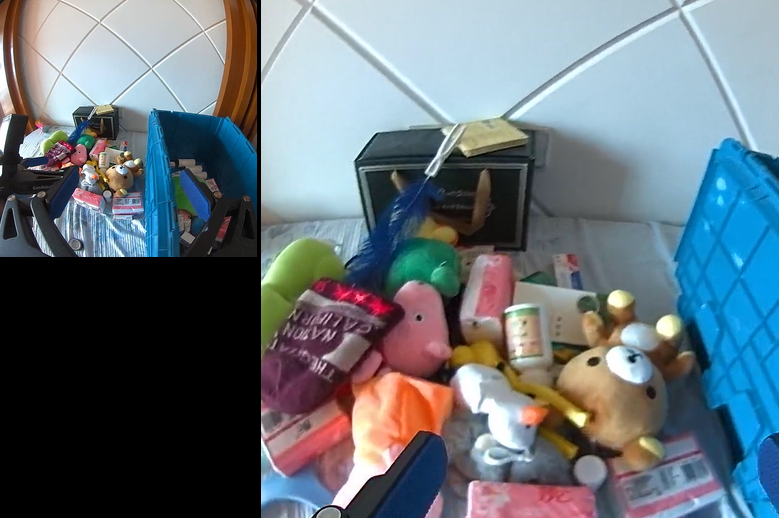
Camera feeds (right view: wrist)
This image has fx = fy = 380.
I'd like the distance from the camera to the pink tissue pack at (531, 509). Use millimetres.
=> 276 mm.
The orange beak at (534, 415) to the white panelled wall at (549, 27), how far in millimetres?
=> 562 mm.
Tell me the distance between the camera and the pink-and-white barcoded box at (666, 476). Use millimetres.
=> 322 mm.
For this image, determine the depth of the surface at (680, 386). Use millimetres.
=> 421 mm.
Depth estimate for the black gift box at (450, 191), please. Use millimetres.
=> 576 mm.
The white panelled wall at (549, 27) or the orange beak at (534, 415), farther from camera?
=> The white panelled wall.
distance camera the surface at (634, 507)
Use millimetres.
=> 300 mm.
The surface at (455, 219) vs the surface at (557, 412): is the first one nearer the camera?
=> No.
